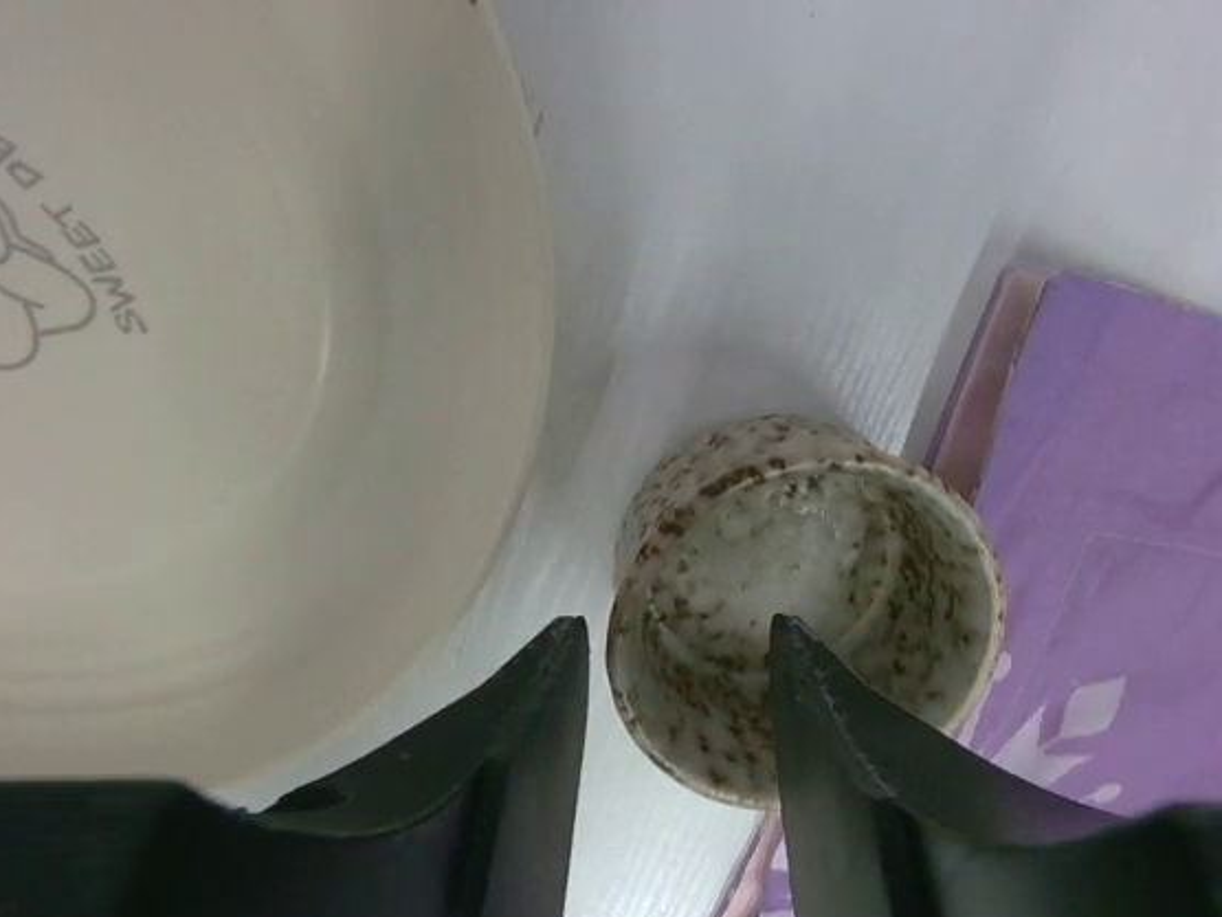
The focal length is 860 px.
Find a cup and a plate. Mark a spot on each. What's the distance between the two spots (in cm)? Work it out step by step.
Cup: at (836, 581), depth ~ 18.5 cm
Plate: at (196, 374), depth ~ 15.6 cm
Gap across the image ~ 12.8 cm
Depth gap = 18.5 - 15.6 = 2.9 cm
Straight-line distance = sqrt(gap across the image**2 + depth gap**2) = sqrt(12.8**2 + 2.9**2) = 13.1 cm
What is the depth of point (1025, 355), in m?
0.17
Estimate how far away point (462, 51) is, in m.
0.14
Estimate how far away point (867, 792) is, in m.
0.07
